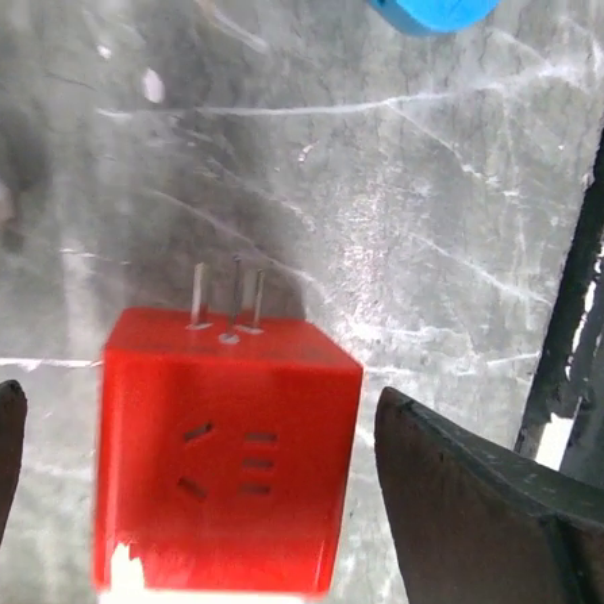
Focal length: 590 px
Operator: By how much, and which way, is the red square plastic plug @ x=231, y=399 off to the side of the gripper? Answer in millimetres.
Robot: right by 8 mm
